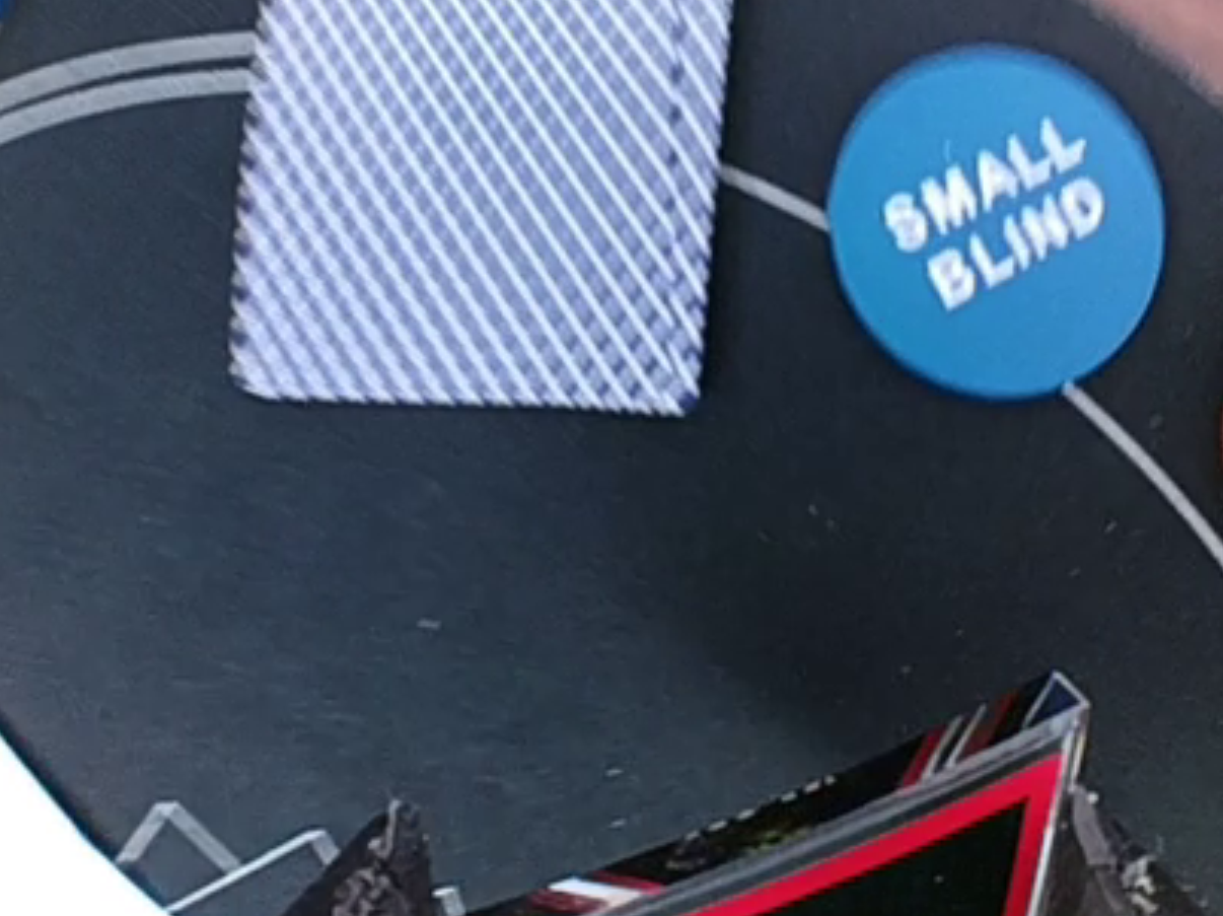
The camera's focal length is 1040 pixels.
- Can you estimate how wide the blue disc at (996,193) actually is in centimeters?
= 4.9
